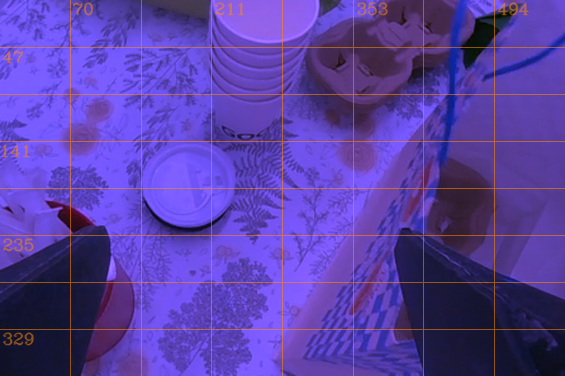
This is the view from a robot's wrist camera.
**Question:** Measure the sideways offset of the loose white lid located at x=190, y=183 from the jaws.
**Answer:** 68 mm to the left

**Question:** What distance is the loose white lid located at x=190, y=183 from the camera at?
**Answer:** 510 mm

